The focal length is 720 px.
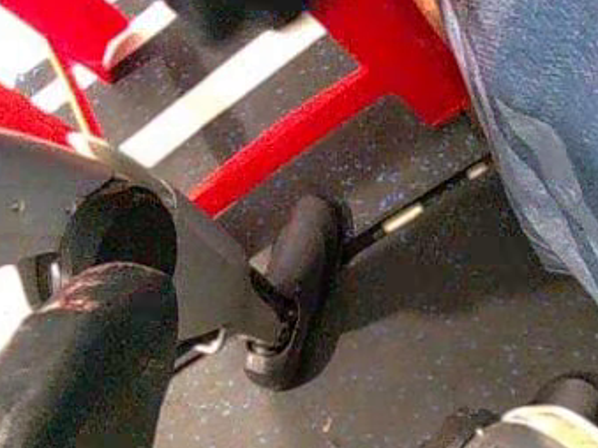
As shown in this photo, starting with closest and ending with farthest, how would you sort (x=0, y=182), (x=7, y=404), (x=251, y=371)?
(x=7, y=404)
(x=0, y=182)
(x=251, y=371)

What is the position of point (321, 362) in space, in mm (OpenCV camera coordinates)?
(24, 139, 711)

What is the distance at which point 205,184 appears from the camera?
0.643 metres

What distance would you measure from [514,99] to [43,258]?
229 millimetres

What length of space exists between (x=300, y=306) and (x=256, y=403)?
0.416 feet

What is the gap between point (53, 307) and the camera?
81 mm

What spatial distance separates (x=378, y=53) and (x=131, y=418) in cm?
51.7

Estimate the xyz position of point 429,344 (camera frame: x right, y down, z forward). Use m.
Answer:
(0.124, 0.114, 0.664)

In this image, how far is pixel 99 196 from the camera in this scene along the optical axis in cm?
36.2

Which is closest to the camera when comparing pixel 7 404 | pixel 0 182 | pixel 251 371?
pixel 7 404

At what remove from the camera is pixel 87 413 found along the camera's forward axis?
0.226 feet

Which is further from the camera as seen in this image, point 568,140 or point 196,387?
point 196,387

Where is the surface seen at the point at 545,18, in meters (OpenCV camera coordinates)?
(0.087, -0.072, 0.246)

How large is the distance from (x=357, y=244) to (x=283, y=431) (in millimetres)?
203

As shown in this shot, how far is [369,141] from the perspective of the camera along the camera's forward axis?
0.727 meters

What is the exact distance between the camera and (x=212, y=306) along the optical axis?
0.510 metres

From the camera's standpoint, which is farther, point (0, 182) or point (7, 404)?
point (0, 182)

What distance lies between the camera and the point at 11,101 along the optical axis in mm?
472

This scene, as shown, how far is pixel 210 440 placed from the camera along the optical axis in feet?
2.467

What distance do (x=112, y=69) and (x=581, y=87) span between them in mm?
749

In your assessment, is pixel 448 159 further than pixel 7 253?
Yes

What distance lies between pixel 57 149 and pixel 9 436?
0.990 ft

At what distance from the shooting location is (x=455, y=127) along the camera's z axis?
685mm
